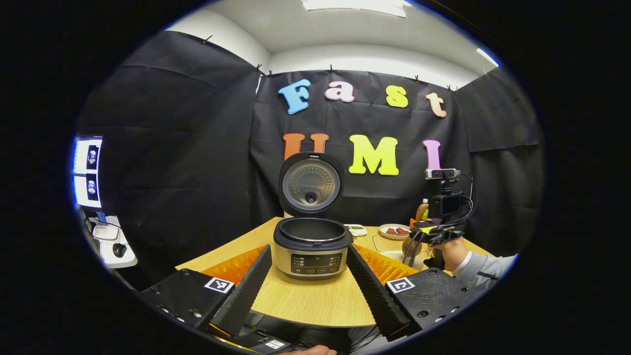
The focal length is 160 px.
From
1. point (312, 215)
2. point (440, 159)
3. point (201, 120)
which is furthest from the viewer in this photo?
point (440, 159)

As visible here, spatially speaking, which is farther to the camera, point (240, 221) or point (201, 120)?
point (240, 221)

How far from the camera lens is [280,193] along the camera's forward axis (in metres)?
0.488

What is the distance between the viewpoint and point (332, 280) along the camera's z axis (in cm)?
34.2

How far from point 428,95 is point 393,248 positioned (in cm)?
129.3

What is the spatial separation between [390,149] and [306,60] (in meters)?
1.138

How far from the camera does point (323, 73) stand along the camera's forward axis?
992 millimetres

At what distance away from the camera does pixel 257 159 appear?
3.223 ft

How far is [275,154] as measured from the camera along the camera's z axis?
3.280ft

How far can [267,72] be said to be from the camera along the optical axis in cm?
101.3

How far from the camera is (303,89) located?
39.40 inches

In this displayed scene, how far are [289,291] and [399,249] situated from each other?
48.1cm

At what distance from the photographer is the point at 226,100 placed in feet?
2.503

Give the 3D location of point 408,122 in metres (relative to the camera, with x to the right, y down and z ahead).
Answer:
(0.674, -0.475, 0.922)

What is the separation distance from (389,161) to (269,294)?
100.7cm

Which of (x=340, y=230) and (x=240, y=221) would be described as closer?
(x=340, y=230)

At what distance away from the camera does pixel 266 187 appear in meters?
1.010

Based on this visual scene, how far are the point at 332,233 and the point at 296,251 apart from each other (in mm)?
160

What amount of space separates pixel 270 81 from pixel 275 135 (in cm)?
58.9

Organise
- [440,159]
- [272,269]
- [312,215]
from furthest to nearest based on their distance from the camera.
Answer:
[440,159], [312,215], [272,269]

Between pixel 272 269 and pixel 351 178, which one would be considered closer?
pixel 272 269

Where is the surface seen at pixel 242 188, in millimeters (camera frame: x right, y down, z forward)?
(-479, 66, 939)

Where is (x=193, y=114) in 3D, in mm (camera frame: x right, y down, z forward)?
(-682, -412, 602)
